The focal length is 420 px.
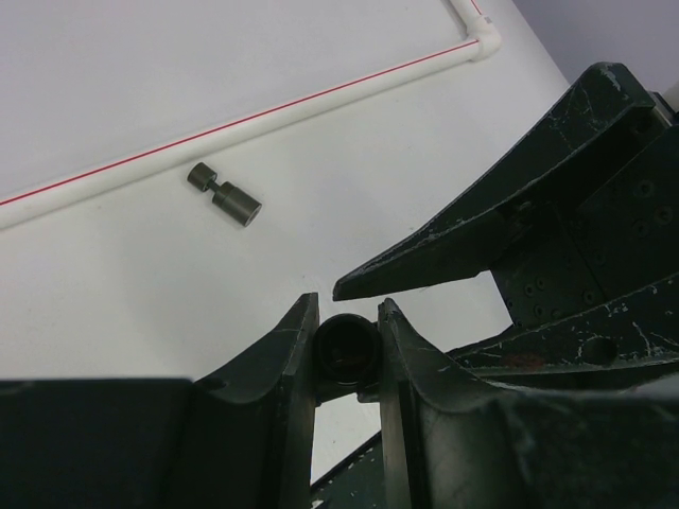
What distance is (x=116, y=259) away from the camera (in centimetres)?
36.7

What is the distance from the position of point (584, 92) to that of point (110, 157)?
39.7 centimetres

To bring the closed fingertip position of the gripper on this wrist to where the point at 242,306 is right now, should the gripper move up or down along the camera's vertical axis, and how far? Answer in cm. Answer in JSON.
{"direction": "down", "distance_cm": 2.9}

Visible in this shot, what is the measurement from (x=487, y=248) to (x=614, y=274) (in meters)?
0.046

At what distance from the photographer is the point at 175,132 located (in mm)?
414

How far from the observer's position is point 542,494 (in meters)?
0.030

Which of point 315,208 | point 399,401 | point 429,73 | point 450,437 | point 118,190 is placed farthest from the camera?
point 429,73

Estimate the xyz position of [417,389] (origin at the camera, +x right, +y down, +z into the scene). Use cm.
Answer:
(1.2, 2.3, 7.1)

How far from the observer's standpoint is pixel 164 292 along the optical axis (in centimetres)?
37.2

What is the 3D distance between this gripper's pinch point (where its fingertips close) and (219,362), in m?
0.260

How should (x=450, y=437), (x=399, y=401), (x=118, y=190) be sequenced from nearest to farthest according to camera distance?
(x=450, y=437) < (x=399, y=401) < (x=118, y=190)

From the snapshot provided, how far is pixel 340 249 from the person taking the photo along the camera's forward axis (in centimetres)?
43.5

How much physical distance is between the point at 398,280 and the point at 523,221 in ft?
0.177

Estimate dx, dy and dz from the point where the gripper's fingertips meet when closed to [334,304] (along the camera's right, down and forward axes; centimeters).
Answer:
(-1.1, 3.1, 26.8)

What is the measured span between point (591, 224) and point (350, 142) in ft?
1.178

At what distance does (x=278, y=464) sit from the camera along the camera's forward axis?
6.9cm

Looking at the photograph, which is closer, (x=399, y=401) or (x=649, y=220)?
(x=399, y=401)

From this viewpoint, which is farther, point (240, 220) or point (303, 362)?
point (240, 220)

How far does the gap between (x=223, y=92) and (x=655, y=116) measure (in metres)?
0.412

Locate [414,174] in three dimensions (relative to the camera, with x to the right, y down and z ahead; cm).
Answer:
(8.2, -9.5, 48.8)

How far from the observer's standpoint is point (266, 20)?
48.4 centimetres

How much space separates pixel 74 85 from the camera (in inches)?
15.62

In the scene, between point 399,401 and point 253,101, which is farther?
point 253,101

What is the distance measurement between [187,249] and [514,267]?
30.4 centimetres

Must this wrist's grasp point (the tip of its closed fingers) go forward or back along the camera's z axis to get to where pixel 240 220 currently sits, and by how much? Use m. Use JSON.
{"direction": "forward", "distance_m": 0.245}

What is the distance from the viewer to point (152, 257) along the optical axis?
377mm

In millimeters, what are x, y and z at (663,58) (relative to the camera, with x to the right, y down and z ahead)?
(427, -263, 550)
